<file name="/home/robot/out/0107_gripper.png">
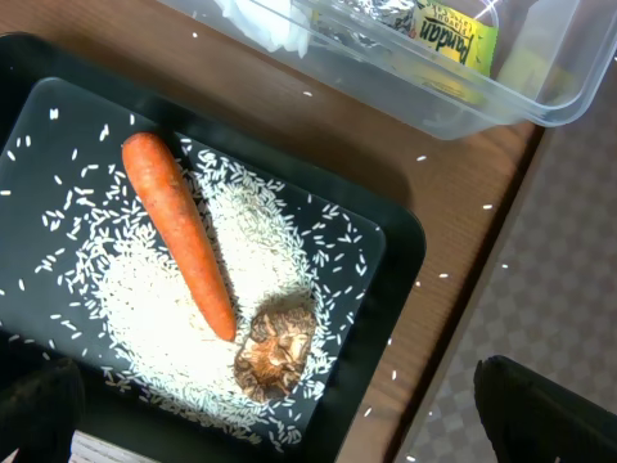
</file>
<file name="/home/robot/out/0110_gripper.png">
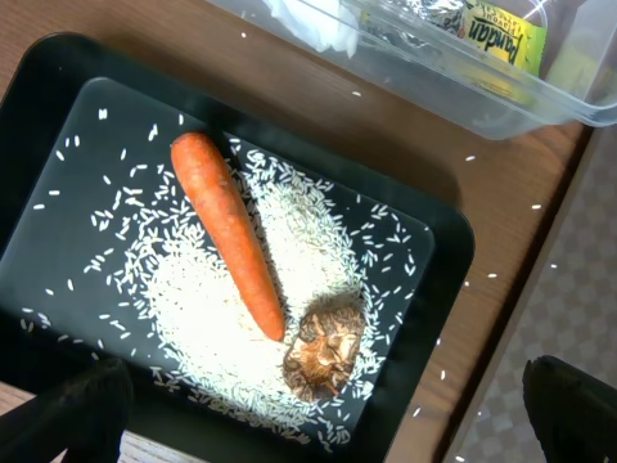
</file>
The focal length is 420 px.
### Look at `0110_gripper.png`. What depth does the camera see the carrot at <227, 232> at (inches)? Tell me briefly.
The carrot at <227, 232> is at a depth of 9.7 in.

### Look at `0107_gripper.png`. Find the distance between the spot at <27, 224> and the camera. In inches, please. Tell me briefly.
Relative to the camera, the spot at <27, 224> sits at a depth of 9.7 in.

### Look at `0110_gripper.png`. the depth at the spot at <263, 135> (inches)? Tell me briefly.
Relative to the camera, the spot at <263, 135> sits at a depth of 10.1 in.

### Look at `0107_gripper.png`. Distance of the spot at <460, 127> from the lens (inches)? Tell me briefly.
The spot at <460, 127> appears at a camera distance of 10.7 in.

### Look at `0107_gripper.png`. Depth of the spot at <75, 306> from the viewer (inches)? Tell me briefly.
Along the camera's viewing axis, the spot at <75, 306> is 9.9 in out.

